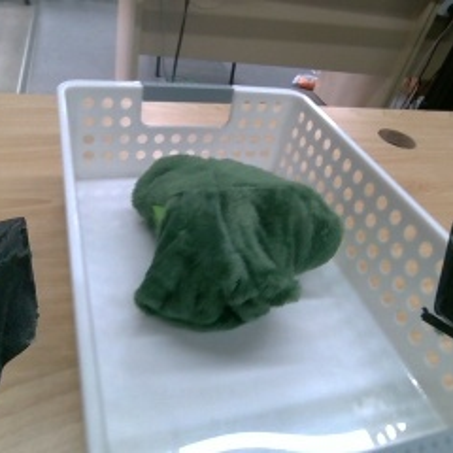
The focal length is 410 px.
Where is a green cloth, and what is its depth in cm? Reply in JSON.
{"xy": [236, 242], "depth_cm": 22.9}
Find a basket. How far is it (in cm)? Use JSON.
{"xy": [376, 227], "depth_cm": 28.2}
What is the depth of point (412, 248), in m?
0.255
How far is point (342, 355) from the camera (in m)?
0.260
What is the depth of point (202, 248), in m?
0.227
